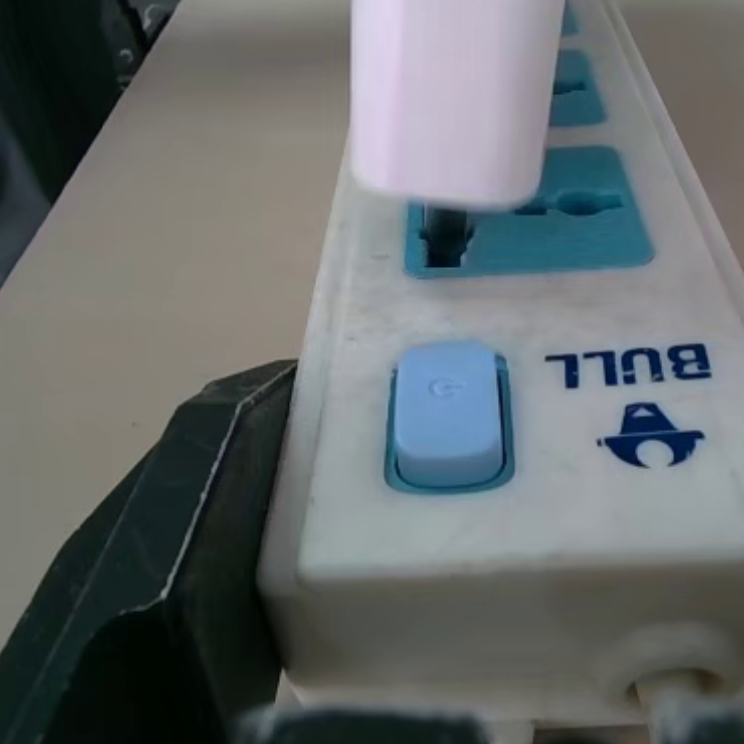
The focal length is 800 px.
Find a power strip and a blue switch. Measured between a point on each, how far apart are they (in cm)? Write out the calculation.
Power strip: pixel (668, 527), depth ≈ 7.1 cm
Blue switch: pixel (449, 415), depth ≈ 7.7 cm
Gap across the image ≈ 2.2 cm
Depth gap = 7.7 − 7.1 = 0.6 cm
Straight-line distance = √(gap across the image² + depth gap²) = √(2.2² + 0.6²) = 2.3 cm
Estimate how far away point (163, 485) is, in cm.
6.6
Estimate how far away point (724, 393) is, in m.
0.080
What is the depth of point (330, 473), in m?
0.075
